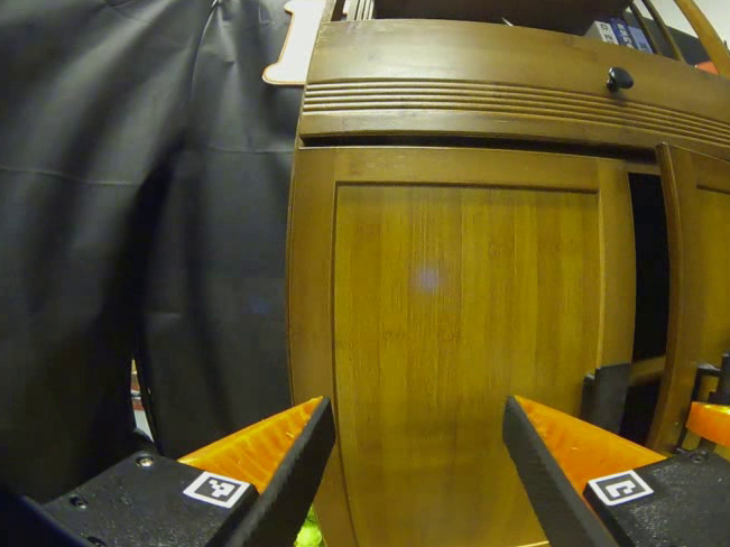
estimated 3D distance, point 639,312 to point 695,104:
27.8 cm
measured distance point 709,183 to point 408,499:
40.8 cm
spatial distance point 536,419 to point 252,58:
96.5 cm
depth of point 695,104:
22.0 cm
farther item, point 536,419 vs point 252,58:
point 252,58
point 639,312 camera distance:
23.7 cm
